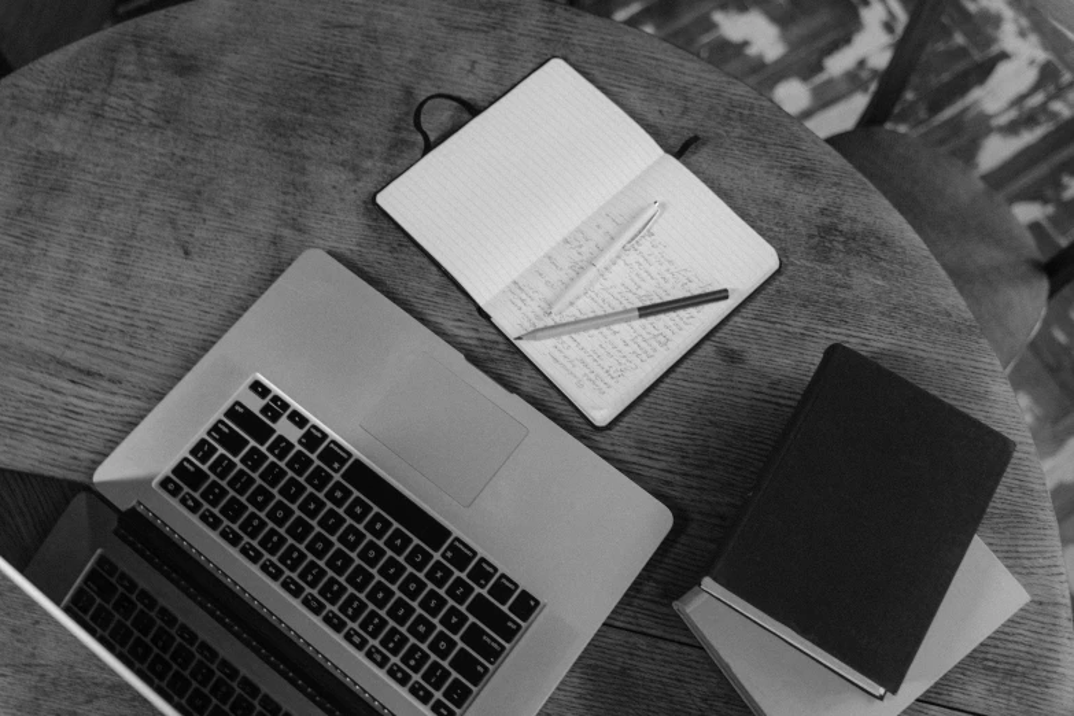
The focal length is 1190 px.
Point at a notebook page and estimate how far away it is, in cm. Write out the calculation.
Pixel: (637, 281)
Edges: (541, 366), (730, 210)
Span in pixels = √((730 - 541)² + (366 - 210)²) = 245 px
True span ≈ 18.5 cm
Depth = focal length · true span / span in pixels = 1190 · 18.5 / 245 = 89.9 cm
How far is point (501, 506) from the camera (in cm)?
84.8
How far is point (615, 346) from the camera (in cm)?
88.1
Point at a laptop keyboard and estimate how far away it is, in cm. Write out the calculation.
Pixel: (351, 547)
Edges: (206, 430), (497, 665)
Span in pixels = √((497 - 206)² + (665 - 430)²) = 374 px
True span ≈ 26.2 cm
Depth = focal length · true span / span in pixels = 1190 · 26.2 / 374 = 83.4 cm
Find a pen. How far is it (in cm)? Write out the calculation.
Pixel: (624, 316)
Edges: (515, 338), (729, 294)
Span in pixels = √((729 - 515)² + (338 - 294)²) = 218 px
True span ≈ 16.2 cm
Depth = focal length · true span / span in pixels = 1190 · 16.2 / 218 = 88.4 cm
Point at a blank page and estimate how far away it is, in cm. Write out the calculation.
Pixel: (517, 177)
Edges: (419, 243), (619, 109)
Span in pixels = √((619 - 419)² + (243 - 109)²) = 241 px
True span ≈ 18.5 cm
Depth = focal length · true span / span in pixels = 1190 · 18.5 / 241 = 91.3 cm
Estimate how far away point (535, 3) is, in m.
0.96
